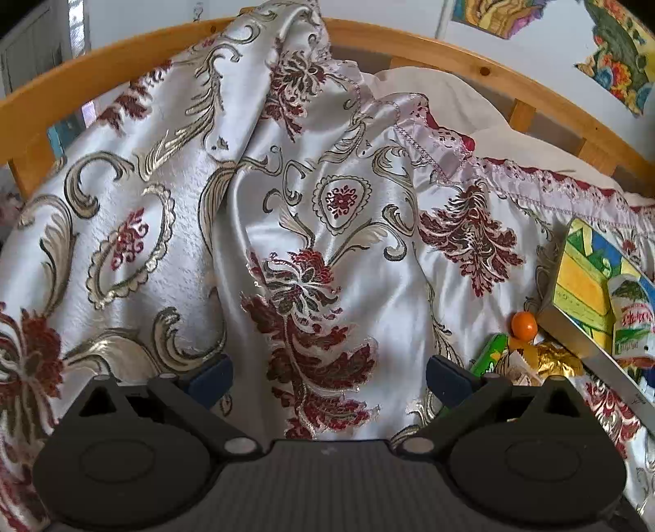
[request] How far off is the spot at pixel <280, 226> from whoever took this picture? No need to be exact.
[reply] Maybe 27 cm.
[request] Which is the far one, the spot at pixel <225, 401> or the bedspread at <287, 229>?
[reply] The bedspread at <287, 229>, it's more distant.
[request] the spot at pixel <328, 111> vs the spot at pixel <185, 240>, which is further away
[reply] The spot at pixel <328, 111> is the farther one.
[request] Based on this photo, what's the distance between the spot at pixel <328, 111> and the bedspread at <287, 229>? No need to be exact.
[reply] approx 20 cm
